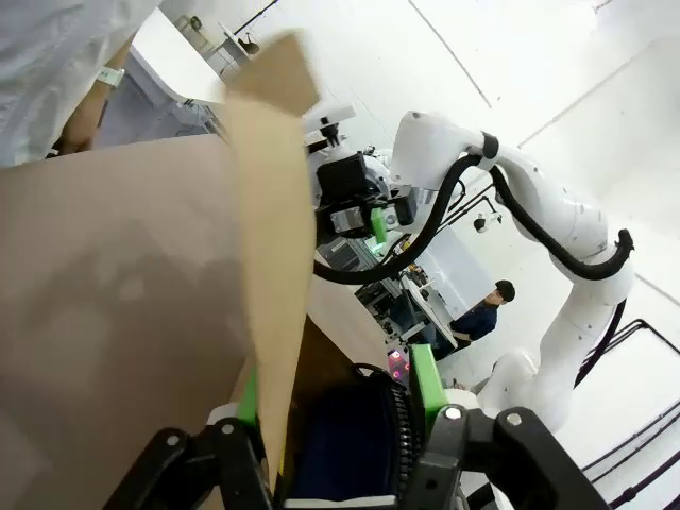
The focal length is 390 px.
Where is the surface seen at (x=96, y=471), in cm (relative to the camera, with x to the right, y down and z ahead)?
(-13.9, 12.0, 16.4)

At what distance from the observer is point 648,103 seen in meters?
3.390

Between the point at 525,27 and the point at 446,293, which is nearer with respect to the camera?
the point at 446,293

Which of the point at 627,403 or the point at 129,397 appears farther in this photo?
the point at 627,403

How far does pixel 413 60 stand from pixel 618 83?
101.80 inches

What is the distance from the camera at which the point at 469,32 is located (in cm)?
339.3

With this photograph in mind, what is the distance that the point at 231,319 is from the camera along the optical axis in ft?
1.299

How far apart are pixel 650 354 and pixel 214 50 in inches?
175.72

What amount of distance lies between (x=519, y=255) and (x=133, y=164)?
14.914 ft

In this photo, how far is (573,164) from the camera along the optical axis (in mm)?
3816

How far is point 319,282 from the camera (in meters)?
0.739

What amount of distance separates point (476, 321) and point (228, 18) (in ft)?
12.483

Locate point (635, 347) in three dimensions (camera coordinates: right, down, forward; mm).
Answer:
(2270, 671, 2283)

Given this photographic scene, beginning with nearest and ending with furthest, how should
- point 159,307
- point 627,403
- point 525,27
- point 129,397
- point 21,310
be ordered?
point 21,310, point 129,397, point 159,307, point 627,403, point 525,27

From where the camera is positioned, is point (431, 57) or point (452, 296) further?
point (431, 57)

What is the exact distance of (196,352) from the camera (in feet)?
1.034

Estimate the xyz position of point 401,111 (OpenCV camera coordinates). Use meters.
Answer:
(0.629, -1.554, 3.763)

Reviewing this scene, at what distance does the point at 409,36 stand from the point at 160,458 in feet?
13.736

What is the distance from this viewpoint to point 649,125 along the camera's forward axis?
3.488 metres

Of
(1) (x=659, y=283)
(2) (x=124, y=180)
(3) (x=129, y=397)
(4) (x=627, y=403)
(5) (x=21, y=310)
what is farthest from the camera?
(1) (x=659, y=283)

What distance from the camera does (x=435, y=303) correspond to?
8.521 ft

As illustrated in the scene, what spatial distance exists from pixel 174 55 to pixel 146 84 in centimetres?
20.3

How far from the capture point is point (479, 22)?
131.63 inches
